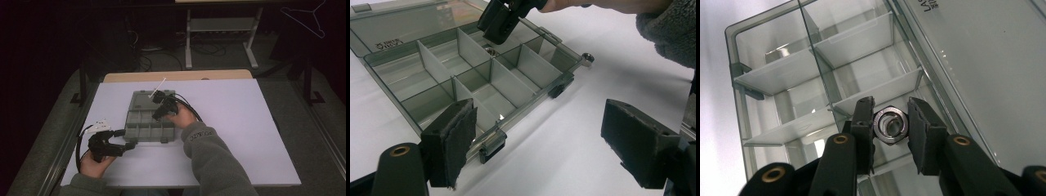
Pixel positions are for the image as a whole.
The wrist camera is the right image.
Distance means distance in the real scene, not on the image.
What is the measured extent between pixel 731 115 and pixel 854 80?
0.420 ft

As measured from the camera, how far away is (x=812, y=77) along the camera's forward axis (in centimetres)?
16.6

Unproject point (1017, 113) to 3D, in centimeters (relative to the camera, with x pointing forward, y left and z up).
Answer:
(13.6, -11.2, -1.2)

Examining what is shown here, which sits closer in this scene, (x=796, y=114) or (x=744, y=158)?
(x=744, y=158)

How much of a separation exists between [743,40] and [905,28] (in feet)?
0.47

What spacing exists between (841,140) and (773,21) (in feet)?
0.46

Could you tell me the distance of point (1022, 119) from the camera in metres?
0.13

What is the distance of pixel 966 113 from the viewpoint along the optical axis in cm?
14.0

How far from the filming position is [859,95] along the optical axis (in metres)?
0.10

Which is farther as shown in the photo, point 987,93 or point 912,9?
point 912,9

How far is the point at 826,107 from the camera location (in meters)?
0.12

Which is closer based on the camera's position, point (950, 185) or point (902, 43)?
point (950, 185)

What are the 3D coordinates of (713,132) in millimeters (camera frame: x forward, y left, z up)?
(172, 155, -33)

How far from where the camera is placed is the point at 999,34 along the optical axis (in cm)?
15.5

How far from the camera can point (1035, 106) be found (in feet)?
0.45

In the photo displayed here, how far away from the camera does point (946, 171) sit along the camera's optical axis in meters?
0.07

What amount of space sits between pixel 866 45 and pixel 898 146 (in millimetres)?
88
